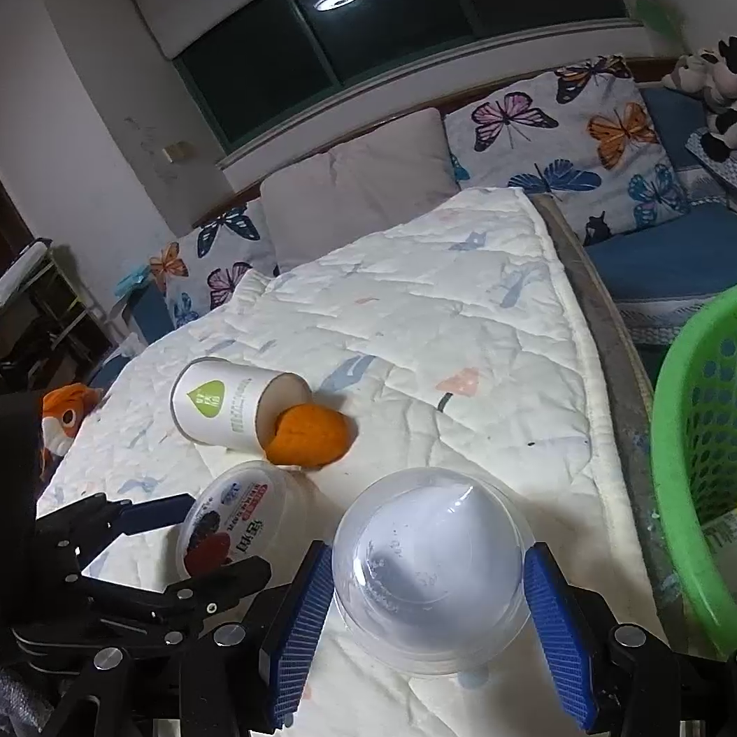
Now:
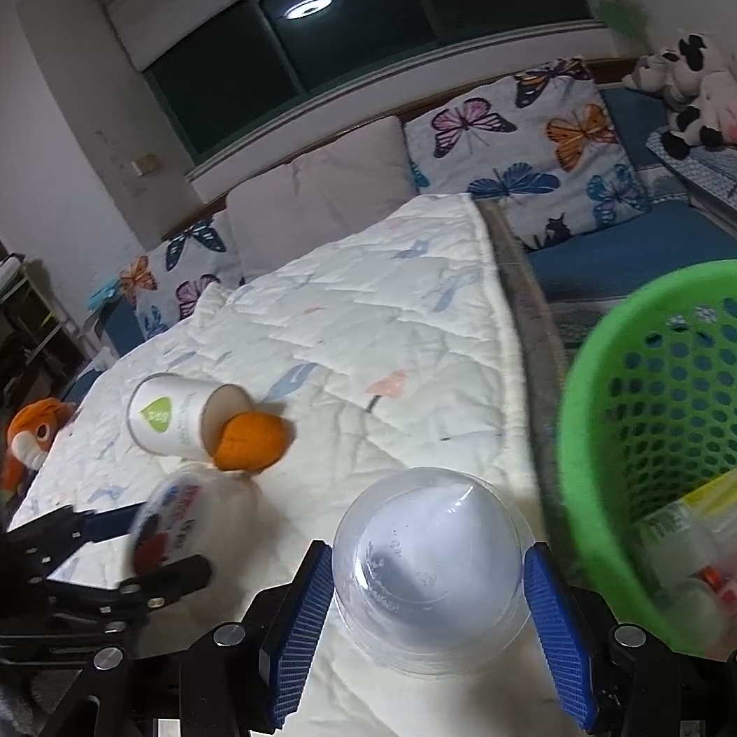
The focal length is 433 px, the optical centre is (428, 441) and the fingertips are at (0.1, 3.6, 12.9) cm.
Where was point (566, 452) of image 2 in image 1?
[659, 463]
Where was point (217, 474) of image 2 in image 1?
[272, 469]
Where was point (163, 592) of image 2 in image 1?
[219, 596]
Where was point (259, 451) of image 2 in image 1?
[319, 446]
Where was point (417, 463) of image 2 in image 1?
[497, 467]
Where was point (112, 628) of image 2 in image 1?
[169, 640]
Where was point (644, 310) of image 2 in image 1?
[723, 319]
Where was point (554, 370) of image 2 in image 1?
[632, 375]
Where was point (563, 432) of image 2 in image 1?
[654, 441]
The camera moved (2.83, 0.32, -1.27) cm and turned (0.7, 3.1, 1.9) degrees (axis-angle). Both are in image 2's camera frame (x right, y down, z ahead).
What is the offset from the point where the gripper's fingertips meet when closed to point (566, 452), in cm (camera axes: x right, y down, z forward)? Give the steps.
Same point in image 1: (659, 463)
Lens distortion: too large to triangulate
Depth ~ 17.6 cm
Right of the camera ~ 5.8 cm
Down from the camera ~ 0.5 cm
From the fingertips = (right, down, depth) - fingertips = (5.8, 0.5, 17.6) - (0.1, 3.6, 12.9) = (5.7, -3.1, 4.7) cm
Between the fingers? no
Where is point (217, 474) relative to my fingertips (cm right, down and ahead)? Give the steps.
Same point in image 1: (272, 469)
Lens distortion: too large to triangulate
Depth ~ 24.0 cm
Right of the camera ~ -12.8 cm
Down from the camera ~ 2.0 cm
From the fingertips = (right, down, depth) - fingertips = (-12.8, 2.0, 24.0) - (0.1, 3.6, 12.9) = (-12.9, -1.6, 11.1) cm
Between the fingers? no
